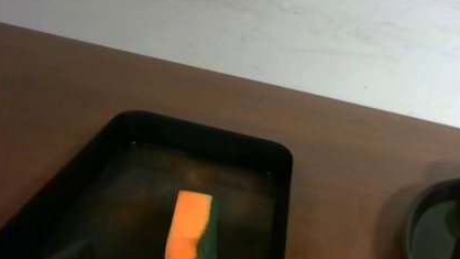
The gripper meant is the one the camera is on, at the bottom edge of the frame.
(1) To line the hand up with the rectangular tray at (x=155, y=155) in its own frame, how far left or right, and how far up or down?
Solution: left: 13.0 cm, down: 12.0 cm
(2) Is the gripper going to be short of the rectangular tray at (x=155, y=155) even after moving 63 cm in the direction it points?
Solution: nope
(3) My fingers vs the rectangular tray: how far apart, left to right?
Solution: left: 13.0 cm
